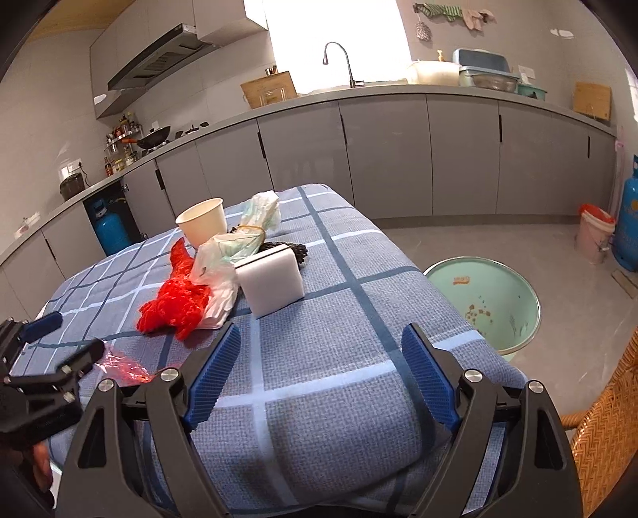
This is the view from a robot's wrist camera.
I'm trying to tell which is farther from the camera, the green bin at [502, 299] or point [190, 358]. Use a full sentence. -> Ranking the green bin at [502, 299] and point [190, 358] by depth, the farther comes out as the green bin at [502, 299].
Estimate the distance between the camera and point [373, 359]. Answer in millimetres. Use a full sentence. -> The distance between the camera and point [373, 359] comes out to 168 mm.
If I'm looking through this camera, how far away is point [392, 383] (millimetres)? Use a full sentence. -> The distance from the camera to point [392, 383] is 148 mm.
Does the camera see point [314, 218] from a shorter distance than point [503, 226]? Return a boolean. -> true
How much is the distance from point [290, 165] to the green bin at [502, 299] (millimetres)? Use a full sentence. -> The 3D distance between point [290, 165] and the green bin at [502, 299] comes to 1137 mm.
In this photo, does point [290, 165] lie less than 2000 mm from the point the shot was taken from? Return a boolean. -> true
